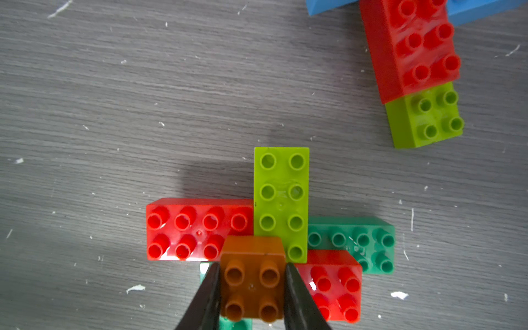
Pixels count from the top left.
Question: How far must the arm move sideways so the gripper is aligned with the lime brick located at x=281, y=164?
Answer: 1.4 cm right.

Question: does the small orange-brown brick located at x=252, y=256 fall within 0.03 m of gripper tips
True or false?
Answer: True.

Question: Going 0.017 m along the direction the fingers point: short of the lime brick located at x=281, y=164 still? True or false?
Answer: True.

